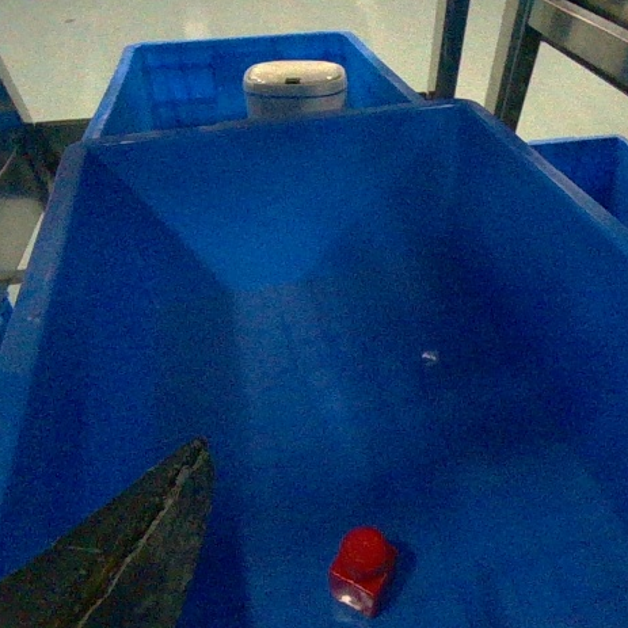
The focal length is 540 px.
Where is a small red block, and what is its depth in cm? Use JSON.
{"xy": [364, 573], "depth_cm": 30.0}
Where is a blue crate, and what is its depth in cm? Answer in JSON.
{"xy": [356, 311], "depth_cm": 53.9}
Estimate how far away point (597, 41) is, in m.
0.686
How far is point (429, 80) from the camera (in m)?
0.915
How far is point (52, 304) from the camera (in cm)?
28.2
